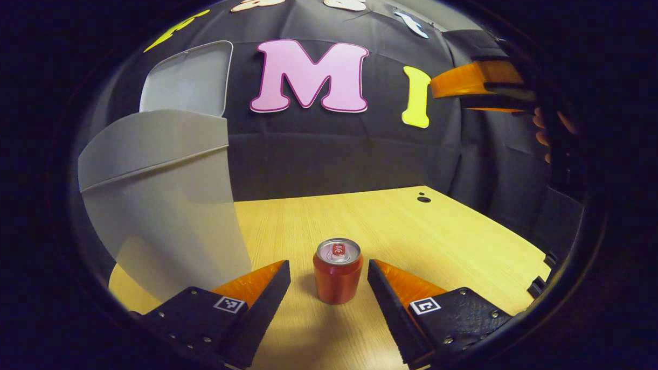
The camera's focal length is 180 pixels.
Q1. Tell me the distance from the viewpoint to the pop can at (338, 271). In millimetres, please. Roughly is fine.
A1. Somewhere near 175 mm.

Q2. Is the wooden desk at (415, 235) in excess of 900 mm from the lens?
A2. No

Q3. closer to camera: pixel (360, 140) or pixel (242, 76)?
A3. Should be pixel (242, 76).

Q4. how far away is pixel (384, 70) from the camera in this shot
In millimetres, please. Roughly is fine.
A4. It's roughly 454 mm from the lens.

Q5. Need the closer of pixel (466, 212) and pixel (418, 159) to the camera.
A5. Pixel (466, 212) is closer to the camera.

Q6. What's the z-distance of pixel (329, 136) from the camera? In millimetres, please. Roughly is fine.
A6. Somewhere near 520 mm.

